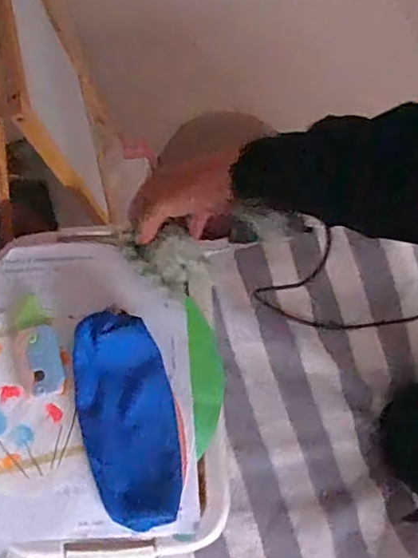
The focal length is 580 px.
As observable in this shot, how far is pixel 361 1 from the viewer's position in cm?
200.8

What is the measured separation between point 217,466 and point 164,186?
0.28 metres

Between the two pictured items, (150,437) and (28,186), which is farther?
(28,186)

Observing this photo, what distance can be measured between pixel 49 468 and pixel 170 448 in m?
0.12

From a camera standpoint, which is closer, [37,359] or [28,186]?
[37,359]

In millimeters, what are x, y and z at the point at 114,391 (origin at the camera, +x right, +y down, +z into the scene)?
(-94, 109, 554)

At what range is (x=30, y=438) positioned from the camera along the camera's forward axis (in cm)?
55.5

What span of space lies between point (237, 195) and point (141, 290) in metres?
0.14

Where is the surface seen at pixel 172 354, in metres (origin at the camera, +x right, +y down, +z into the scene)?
(-0.039, 0.076, 0.579)

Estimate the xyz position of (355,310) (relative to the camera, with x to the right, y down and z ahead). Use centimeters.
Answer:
(19.0, 4.5, 83.4)

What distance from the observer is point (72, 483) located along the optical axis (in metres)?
0.55

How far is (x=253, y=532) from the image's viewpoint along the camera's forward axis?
0.73 metres

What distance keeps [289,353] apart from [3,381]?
0.40 m

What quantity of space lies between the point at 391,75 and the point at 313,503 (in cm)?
179.3

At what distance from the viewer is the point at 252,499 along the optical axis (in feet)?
2.45

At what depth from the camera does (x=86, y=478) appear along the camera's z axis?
0.55m

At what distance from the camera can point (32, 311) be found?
581 mm

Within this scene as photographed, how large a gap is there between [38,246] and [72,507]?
269 millimetres

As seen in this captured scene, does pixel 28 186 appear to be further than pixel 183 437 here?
Yes

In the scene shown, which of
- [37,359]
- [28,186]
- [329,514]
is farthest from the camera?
[28,186]

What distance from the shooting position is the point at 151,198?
1.878 ft

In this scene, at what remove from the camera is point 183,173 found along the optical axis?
569 mm

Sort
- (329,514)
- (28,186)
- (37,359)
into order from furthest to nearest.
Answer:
1. (28,186)
2. (329,514)
3. (37,359)
